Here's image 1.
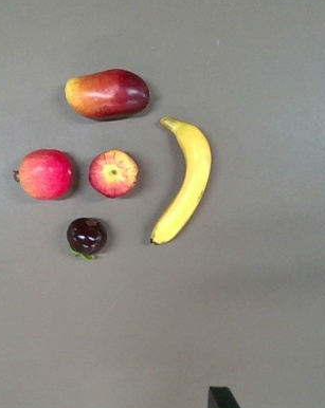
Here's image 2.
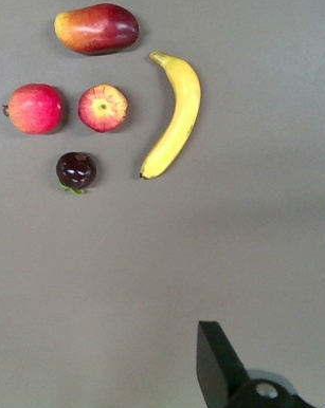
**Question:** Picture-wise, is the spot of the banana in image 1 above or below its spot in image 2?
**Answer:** Below.

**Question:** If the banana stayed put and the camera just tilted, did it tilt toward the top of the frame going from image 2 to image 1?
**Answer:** Yes.

